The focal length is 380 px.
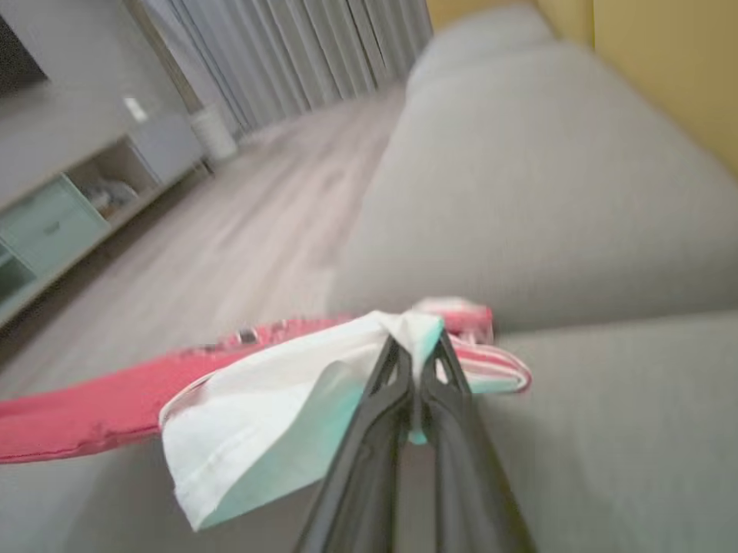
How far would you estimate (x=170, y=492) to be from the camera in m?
0.321

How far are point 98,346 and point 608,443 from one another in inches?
68.69

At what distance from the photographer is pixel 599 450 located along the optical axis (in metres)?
0.210

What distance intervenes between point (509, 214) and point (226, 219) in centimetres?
186.0

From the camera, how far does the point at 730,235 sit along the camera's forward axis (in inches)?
14.08

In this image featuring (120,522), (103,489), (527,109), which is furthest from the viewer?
(527,109)

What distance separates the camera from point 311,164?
228.5 centimetres

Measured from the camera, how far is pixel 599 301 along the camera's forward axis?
390 millimetres

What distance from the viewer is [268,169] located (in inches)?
100.93

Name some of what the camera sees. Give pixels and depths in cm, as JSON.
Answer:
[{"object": "low TV cabinet", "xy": [36, 223], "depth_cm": 189.1}]

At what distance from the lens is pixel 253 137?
3.589m

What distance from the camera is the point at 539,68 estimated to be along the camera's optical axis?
3.105 feet

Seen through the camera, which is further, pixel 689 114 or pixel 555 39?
pixel 555 39

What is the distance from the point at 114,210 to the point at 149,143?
46.3 centimetres

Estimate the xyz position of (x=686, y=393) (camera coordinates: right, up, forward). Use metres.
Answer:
(0.207, -0.076, 0.218)

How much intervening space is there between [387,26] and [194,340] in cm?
294.5

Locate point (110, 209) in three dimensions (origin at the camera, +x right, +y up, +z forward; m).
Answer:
(-1.482, 0.382, 2.367)

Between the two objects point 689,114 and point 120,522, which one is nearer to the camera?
point 120,522
